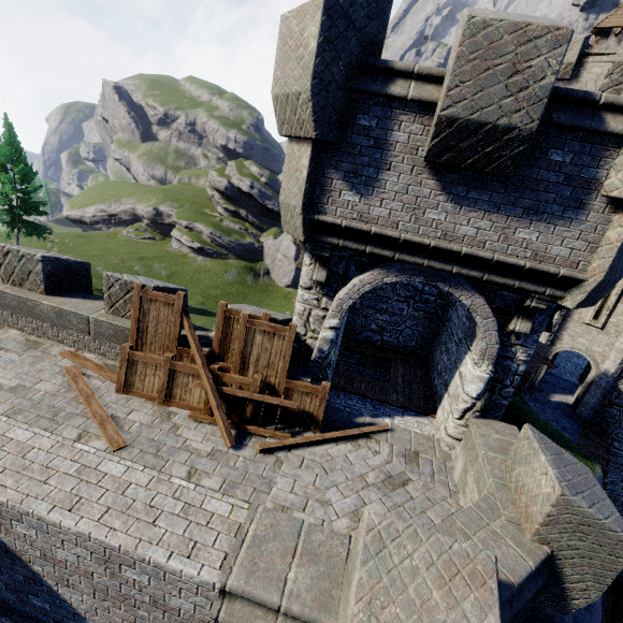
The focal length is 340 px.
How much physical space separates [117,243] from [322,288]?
57.9 m

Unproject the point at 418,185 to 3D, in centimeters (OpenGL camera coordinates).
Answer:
(180, 213, -571)

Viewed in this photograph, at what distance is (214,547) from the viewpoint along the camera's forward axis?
404 cm

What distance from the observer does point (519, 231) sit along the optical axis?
220 inches

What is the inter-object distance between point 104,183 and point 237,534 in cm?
8335

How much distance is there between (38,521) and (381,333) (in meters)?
9.48

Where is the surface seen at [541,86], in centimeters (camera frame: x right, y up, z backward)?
(306, 300, -447)

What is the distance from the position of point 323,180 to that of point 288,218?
1067 mm

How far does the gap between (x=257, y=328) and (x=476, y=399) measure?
4720 mm

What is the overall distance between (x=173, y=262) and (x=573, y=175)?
54.2 m

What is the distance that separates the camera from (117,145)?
79838mm

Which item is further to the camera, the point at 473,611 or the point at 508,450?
the point at 508,450

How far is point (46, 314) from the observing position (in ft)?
27.6

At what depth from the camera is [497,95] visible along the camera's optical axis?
461 centimetres

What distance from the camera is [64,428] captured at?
6.44 metres

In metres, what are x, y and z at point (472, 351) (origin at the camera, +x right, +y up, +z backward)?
(3.39, -0.84, -7.22)

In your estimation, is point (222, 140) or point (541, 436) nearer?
point (541, 436)

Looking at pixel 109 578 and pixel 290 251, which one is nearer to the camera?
pixel 109 578

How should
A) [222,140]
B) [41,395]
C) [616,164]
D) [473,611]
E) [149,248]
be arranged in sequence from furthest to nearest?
[222,140]
[149,248]
[41,395]
[616,164]
[473,611]

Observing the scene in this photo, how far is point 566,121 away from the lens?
4.88 metres

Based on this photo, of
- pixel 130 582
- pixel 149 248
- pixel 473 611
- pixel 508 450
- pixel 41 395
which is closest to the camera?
pixel 473 611

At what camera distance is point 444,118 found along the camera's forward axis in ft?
16.0

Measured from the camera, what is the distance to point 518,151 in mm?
4884
